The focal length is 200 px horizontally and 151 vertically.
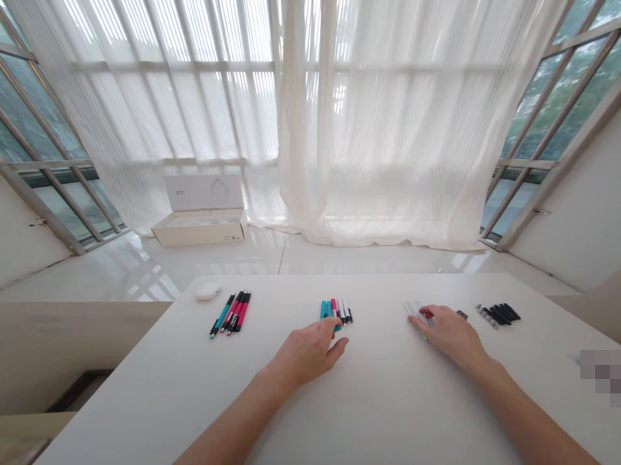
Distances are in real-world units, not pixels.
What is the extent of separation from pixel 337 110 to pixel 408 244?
775 millimetres

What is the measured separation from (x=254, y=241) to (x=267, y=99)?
923 mm

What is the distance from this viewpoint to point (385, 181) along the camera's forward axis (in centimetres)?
91.4

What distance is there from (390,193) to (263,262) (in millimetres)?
947

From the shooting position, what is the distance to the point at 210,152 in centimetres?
91.2

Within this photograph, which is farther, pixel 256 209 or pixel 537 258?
pixel 256 209

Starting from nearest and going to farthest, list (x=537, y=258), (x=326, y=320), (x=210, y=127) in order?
(x=326, y=320) → (x=537, y=258) → (x=210, y=127)

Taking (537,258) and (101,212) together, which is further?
(101,212)

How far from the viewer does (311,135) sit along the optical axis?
2.595 feet

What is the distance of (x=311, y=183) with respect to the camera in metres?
0.863

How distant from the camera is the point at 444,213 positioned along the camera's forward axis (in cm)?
93.7

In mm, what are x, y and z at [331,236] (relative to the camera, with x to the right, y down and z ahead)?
(94, 24, 875)

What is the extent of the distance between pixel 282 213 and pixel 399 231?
1.985 ft

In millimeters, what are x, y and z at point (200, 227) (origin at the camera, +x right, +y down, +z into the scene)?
(-469, -27, 864)

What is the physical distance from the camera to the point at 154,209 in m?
1.008

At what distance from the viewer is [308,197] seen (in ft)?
2.867

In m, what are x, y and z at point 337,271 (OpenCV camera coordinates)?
(0.173, 0.326, 1.273)

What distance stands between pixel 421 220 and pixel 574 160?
1.610 ft

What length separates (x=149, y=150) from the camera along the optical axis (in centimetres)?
89.6

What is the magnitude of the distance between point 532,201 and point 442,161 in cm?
37.5

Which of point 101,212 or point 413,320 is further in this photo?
point 101,212

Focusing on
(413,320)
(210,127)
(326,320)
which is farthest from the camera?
(210,127)

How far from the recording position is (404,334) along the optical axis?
42.8 cm
